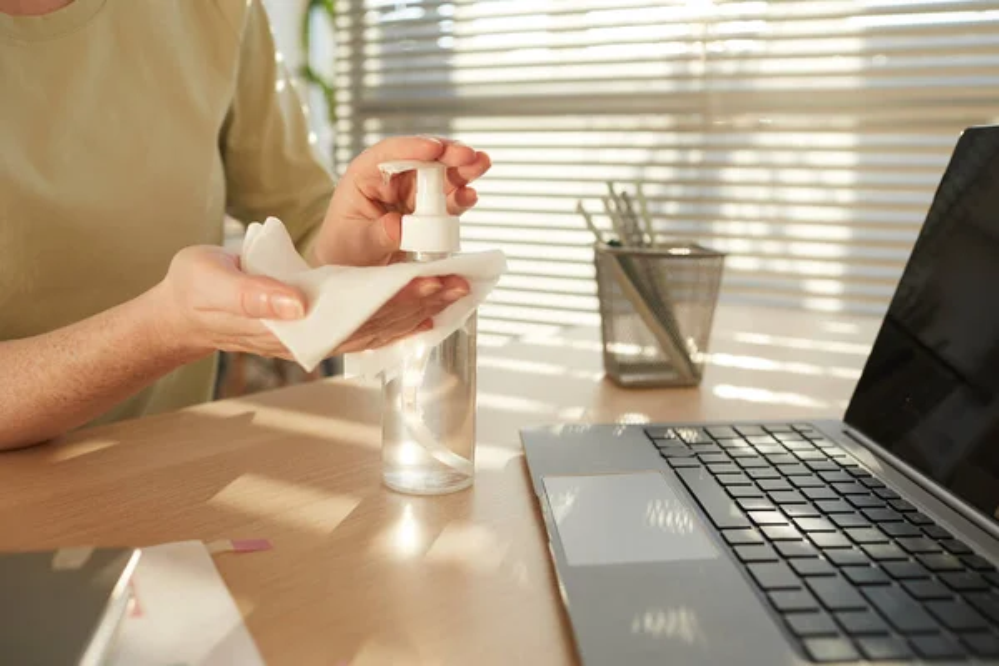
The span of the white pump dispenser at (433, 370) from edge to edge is 5.1 centimeters.
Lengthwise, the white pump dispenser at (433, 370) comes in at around 18.5 centimeters.
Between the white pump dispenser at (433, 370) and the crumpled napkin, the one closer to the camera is the crumpled napkin.
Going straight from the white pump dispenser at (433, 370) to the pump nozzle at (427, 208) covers 10.1 centimeters.
